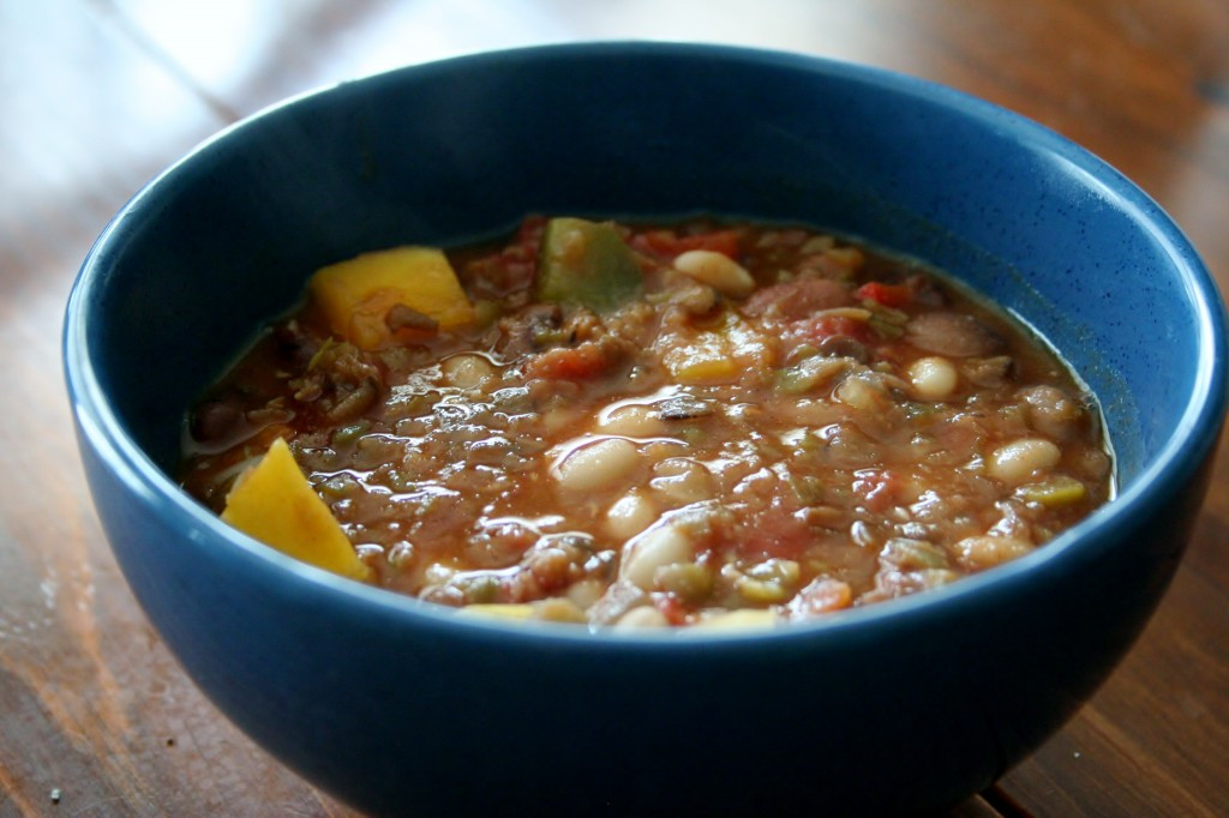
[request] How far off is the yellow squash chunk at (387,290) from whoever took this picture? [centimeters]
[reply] Looks like 34.7 centimeters.
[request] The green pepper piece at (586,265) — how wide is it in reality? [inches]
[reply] Around 0.6 inches across.
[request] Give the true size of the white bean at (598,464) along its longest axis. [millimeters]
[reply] Roughly 12 millimeters at its longest.
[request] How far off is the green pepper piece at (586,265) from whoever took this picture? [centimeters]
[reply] Depth: 35.0 centimeters.
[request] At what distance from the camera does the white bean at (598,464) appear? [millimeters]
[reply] I'd say 309 millimeters.
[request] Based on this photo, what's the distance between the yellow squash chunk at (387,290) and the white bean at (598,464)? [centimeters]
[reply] Estimated: 5.6 centimeters.
